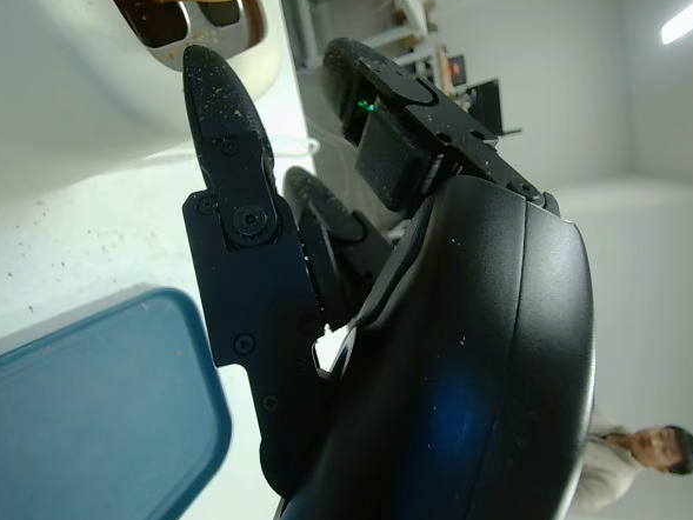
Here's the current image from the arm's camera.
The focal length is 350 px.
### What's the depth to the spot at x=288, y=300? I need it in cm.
7.1 cm from the camera.

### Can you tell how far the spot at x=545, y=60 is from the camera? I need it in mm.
It's roughly 3064 mm from the lens.

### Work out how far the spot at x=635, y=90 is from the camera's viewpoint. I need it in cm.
The spot at x=635, y=90 sits about 302.6 cm away.

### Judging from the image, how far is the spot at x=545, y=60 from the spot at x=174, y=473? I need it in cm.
I get 385.3 cm.

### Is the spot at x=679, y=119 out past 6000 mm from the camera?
No.

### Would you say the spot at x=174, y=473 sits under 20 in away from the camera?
Yes.

